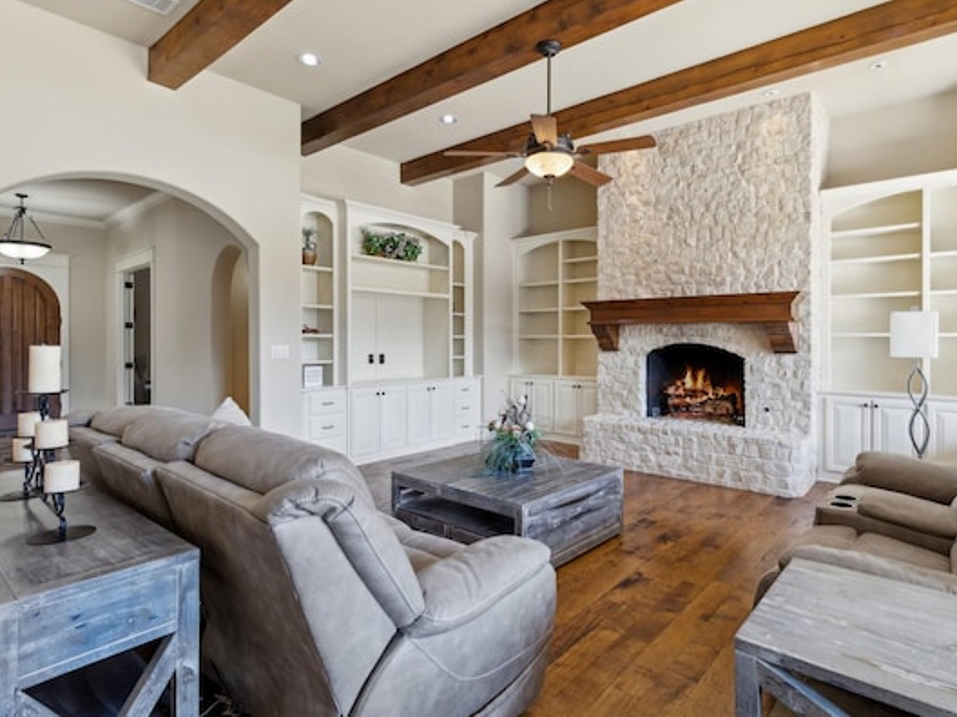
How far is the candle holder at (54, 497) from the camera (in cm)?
163.9
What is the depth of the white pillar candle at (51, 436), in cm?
176.3
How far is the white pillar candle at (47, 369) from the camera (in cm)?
178.4
